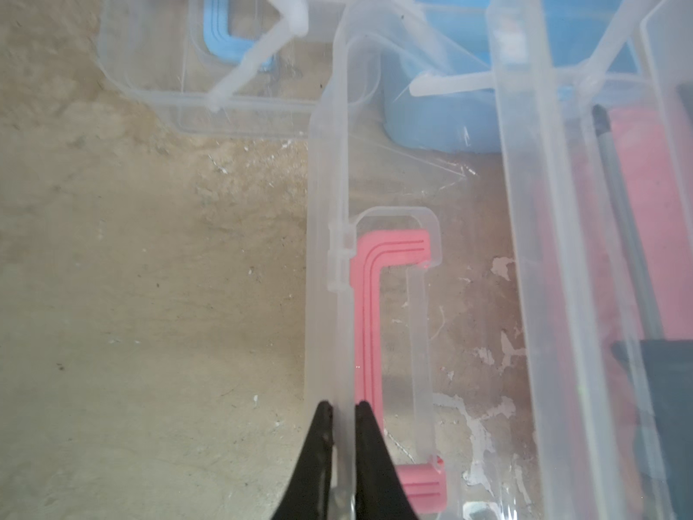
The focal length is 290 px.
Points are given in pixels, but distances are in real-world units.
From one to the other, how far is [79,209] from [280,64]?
0.178m

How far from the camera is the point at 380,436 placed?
0.256ft

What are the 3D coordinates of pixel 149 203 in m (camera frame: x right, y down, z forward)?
(-0.138, -0.037, 0.204)

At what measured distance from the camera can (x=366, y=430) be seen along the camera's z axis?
80 mm

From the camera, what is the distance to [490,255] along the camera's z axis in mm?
226

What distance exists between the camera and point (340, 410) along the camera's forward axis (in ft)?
0.281

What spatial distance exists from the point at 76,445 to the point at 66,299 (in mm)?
83

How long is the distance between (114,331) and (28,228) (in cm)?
8.8

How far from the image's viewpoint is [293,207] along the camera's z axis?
0.706ft

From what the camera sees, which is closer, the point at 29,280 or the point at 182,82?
the point at 29,280

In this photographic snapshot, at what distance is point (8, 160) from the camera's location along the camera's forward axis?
198 millimetres

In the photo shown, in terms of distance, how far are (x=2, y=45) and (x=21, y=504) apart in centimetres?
29.2

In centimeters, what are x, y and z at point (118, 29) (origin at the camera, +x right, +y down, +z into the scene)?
(-17.9, -17.1, 22.7)

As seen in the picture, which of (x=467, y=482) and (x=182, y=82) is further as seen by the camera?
(x=182, y=82)

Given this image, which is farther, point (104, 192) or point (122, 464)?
point (104, 192)

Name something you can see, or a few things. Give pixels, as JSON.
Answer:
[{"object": "pink handle", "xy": [383, 252]}]

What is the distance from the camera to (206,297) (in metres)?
0.196

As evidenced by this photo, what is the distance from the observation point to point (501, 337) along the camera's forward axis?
8.46 inches
